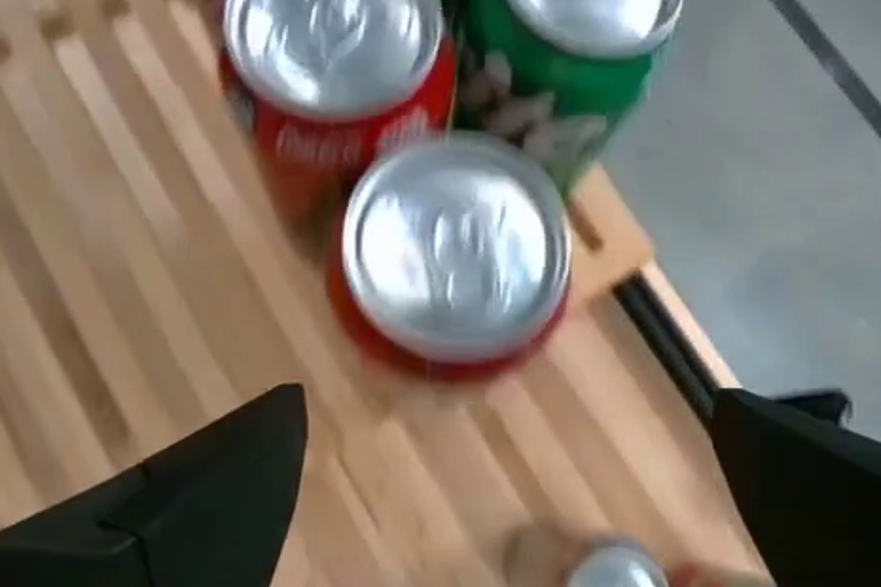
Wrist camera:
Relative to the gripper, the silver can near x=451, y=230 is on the left.
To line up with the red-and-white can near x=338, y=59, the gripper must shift left.
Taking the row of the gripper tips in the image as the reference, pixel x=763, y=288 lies above it.
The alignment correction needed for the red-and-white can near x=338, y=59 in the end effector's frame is 0.042 meters to the left and 0.060 meters up.
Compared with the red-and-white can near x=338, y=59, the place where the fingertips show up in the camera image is lower.
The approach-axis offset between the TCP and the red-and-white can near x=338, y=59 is 0.066 meters.
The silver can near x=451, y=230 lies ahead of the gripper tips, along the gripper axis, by 0.044 meters.
